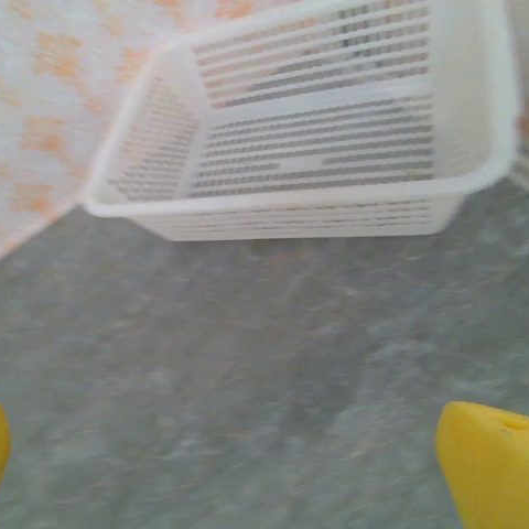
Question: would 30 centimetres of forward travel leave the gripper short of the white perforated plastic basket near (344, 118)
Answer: yep

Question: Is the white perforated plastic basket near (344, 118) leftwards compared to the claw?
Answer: nope

